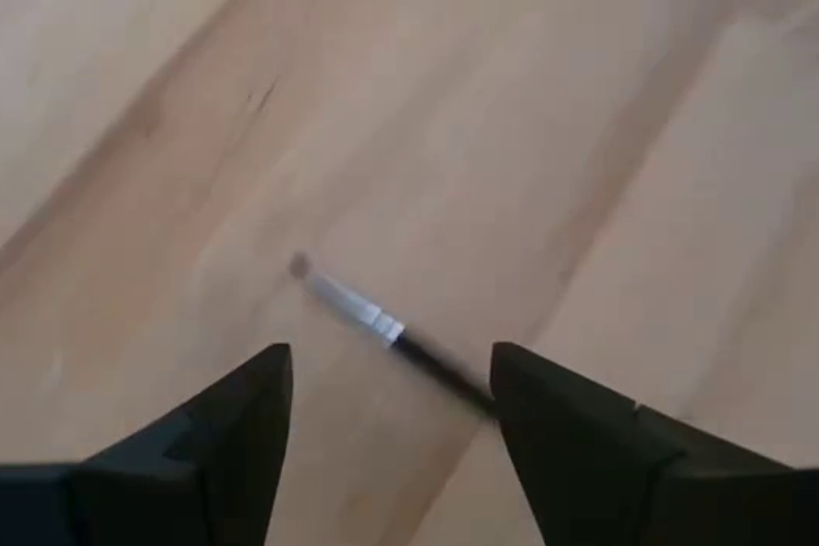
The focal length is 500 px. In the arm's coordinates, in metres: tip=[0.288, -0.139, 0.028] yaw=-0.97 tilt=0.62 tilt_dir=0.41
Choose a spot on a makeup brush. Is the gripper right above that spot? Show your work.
Makeup brush: pixel (335, 293)
Where the gripper would land: (368, 380)
Error right in the image ≈ -0.010 m
Error up in the image ≈ 0.025 m
Image right, in the arm's axes = (cos(yaw), sin(yaw)) = (cos(-0.97), sin(-0.97)) = (0.565, -0.825)
Image up, in the arm's axes = (-sin(yaw), cos(yaw)) = (0.825, 0.565)
Move = error right × image right + error up × image up = -0.010 × (0.565, -0.825) + 0.025 × (0.825, 0.565) = (0.015, 0.022) m
New position = tip + move = (0.288, -0.139) + (0.015, 0.022) = (0.303, -0.117) m
Length of the move = √(0.015² + 0.022²) = 0.027 m
Lined up (within 0.02 m)? 0.027 ≥ 0.02, so no
